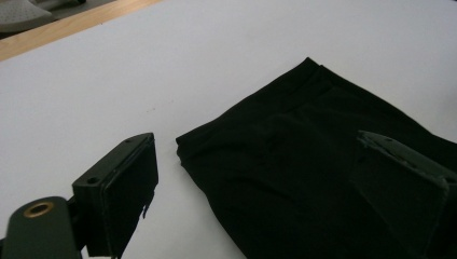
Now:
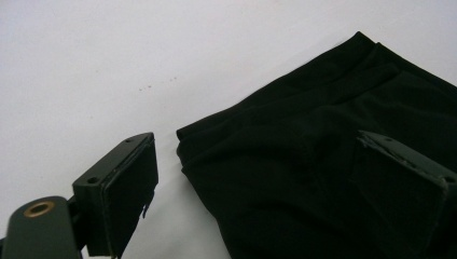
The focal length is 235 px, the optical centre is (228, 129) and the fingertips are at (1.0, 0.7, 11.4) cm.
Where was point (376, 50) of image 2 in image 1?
[319, 70]
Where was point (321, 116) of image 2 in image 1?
[273, 121]
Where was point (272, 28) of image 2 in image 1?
[244, 57]
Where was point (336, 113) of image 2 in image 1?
[287, 119]
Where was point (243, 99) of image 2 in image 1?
[222, 113]
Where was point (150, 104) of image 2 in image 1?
[155, 121]
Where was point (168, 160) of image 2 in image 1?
[170, 160]
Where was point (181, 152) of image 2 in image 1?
[180, 152]
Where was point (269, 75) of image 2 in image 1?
[242, 94]
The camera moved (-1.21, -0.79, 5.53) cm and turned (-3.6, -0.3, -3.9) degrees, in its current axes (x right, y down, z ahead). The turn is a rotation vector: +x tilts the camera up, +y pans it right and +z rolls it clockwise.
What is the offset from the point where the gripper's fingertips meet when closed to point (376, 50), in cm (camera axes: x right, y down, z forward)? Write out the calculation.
Match in image 1: (319, 70)
Lens distortion: small
With the camera's turn undone = (319, 70) rotated by (3.6, 0.3, 3.9) degrees = (326, 60)
Disparity in x = 326 - 376 = -50 px
Pixels from centre = 326 - 228 = 98 px
Depth = (focal length * move right - pixels from centre * move ahead) / disparity = (235 * (-1.21) - 98 * 5.53) / (-50) = (-284.35 - 541.94) / (-50) = -826.29 / (-50) = 16.5 cm
Right of the camera = (x - centre x) * depth / focal length = (376 - 228) * 16.5 / 235 = 10.4 cm
Down from the camera = (y - centre y) * depth / focal length = (50 - 129) * 16.5 / 235 = -5.5 cm
Offset = (right, down, depth) - fingertips = (10.4, -5.5, 16.5) - (1.0, 0.7, 11.4) = (9.4, -6.2, 5.1) cm
If I closed now, would that point be between the fingertips? no
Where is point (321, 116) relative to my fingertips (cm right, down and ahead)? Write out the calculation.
Match in image 1: (273, 121)
Lens distortion: small
With the camera's turn undone = (273, 121) rotated by (3.6, 0.3, 3.9) degrees = (275, 109)
Disparity in x = 275 - 321 = -46 px
Pixels from centre = 275 - 228 = 47 px
Depth = (focal length * move right - pixels from centre * move ahead) / disparity = (235 * (-1.21) - 47 * 5.53) / (-46) = (-284.35 - 259.91) / (-46) = -544.26 / (-46) = 11.8 cm
Right of the camera = (x - centre x) * depth / focal length = (321 - 228) * 11.8 / 235 = 4.7 cm
Down from the camera = (y - centre y) * depth / focal length = (116 - 129) * 11.8 / 235 = -0.7 cm
Offset = (right, down, depth) - fingertips = (4.7, -0.7, 11.8) - (1.0, 0.7, 11.4) = (3.7, -1.4, 0.4) cm
If I closed now, would that point be between the fingertips? maybe
